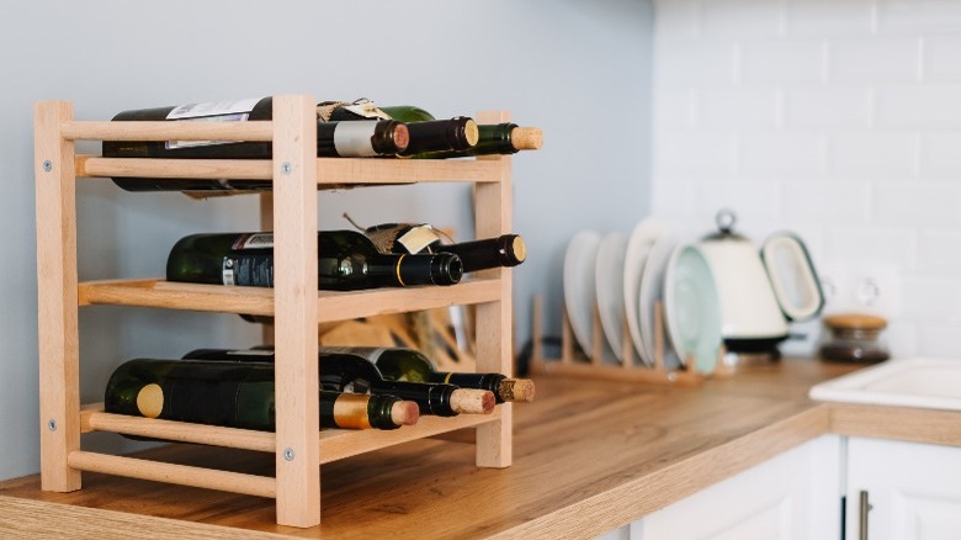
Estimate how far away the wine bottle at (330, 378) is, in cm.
115.4
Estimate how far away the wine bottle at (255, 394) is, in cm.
110.7
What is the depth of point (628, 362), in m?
1.992
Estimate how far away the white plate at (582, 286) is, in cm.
203.9
